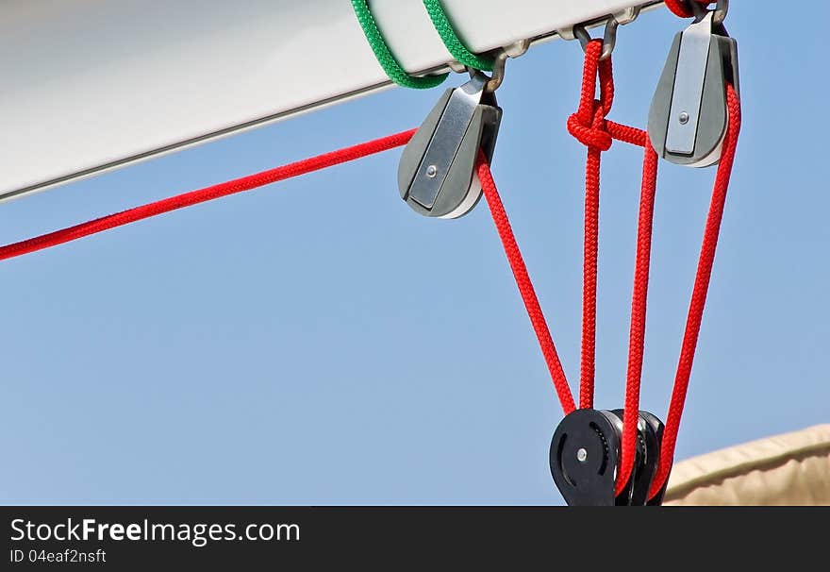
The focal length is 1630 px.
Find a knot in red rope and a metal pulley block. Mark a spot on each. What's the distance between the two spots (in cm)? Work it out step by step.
Knot in red rope: at (591, 106), depth ≈ 97.4 cm
Metal pulley block: at (695, 93), depth ≈ 91.8 cm
Gap across the image ≈ 5.2 cm
Depth gap = 97.4 - 91.8 = 5.6 cm
Straight-line distance = sqrt(gap across the image^2 + depth gap^2) = sqrt(5.2^2 + 5.6^2) = 7.6 cm
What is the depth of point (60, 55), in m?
1.116
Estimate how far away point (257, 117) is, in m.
1.073
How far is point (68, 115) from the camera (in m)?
1.127
